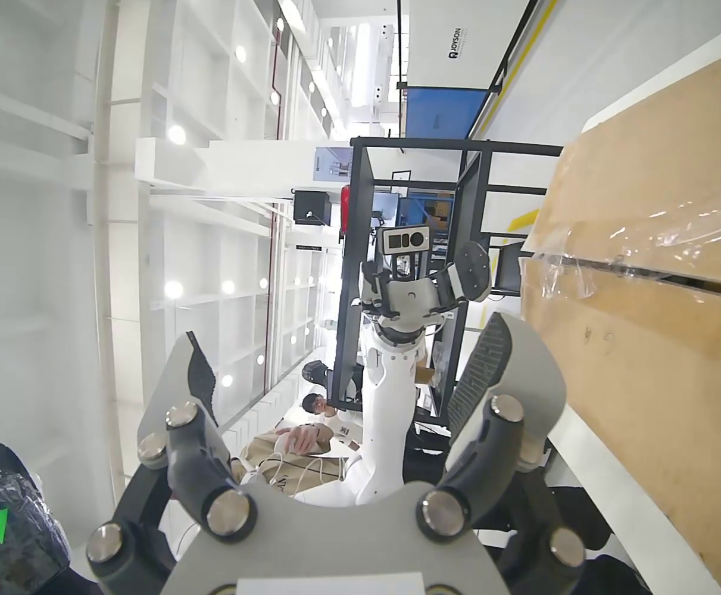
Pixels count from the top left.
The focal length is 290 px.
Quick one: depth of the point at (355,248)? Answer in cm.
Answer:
85.5 centimetres
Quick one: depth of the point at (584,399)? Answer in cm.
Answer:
21.6 centimetres
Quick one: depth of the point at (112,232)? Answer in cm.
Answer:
248.7 centimetres
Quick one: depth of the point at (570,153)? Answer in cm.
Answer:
28.4 centimetres
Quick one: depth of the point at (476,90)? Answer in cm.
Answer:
318.0 centimetres
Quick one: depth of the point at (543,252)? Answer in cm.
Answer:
29.2 centimetres
